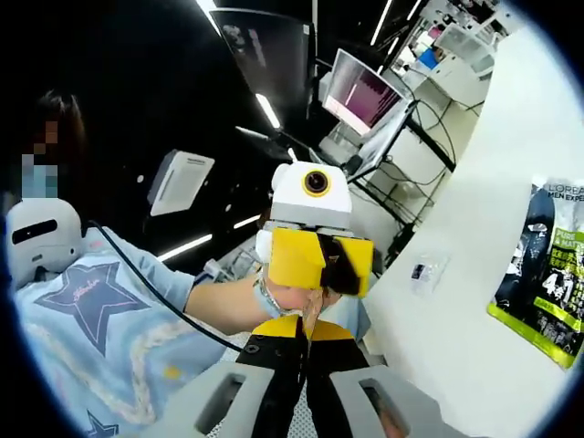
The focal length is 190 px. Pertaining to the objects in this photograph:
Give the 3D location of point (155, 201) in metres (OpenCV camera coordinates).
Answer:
(-1.837, -0.332, 1.846)

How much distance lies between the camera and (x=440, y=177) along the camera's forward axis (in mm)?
1523

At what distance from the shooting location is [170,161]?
1724 millimetres

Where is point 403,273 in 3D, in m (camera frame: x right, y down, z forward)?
(0.151, 0.069, 0.261)

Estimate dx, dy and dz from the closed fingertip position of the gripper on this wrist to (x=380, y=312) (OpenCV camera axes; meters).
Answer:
(0.100, 0.069, 0.122)

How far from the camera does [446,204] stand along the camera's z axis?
0.833 feet

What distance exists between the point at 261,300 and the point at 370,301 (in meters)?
0.184

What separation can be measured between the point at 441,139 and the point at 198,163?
3.231m

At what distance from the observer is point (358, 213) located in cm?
160.1

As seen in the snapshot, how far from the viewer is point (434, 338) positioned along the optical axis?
13.5 cm

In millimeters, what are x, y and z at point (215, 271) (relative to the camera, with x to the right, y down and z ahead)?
(-1704, 837, 3374)

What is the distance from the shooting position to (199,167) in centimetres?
218.5

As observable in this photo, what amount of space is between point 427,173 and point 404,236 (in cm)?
71.6

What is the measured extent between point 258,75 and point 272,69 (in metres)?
0.142

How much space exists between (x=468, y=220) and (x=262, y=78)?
87.1 centimetres

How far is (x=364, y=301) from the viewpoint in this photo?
0.310 metres

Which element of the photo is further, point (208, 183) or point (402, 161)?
point (208, 183)

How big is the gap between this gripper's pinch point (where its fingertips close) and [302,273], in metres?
0.064

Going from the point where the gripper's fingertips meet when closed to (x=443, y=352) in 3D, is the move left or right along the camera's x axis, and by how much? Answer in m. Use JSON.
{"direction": "right", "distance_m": 0.116}

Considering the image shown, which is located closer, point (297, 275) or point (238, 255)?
point (297, 275)

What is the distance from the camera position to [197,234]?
353.8cm

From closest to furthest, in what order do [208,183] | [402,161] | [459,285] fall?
[459,285]
[402,161]
[208,183]

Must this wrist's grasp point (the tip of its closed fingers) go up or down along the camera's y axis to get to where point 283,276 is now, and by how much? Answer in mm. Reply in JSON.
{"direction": "up", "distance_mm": 34}

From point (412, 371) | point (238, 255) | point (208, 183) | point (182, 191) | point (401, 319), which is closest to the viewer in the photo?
point (412, 371)

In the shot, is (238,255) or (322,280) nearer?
(322,280)

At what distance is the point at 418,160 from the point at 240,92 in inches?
93.83

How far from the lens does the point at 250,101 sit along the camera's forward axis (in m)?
2.359
